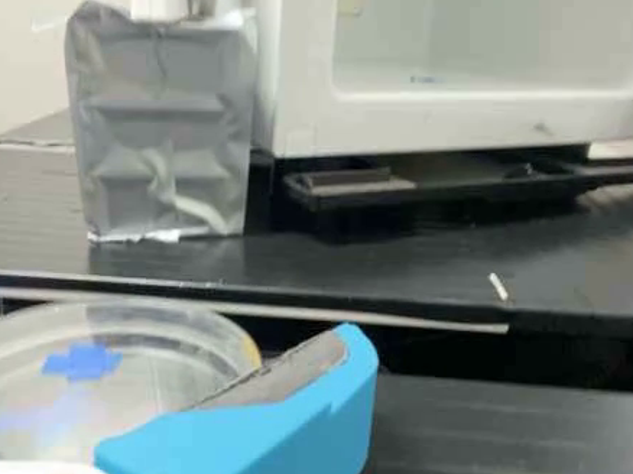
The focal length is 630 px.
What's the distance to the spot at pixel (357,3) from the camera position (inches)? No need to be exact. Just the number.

26

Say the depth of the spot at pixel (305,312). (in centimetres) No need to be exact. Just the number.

29

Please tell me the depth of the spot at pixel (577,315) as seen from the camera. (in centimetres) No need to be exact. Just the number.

28

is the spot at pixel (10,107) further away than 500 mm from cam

yes

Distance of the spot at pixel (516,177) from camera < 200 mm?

no

